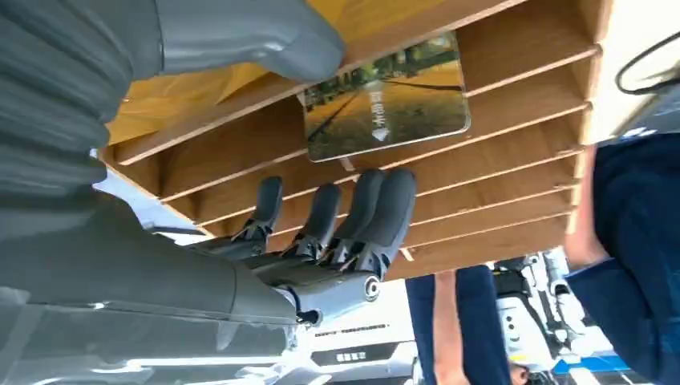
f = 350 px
viewer distance to point (x=524, y=366): 1.69 metres
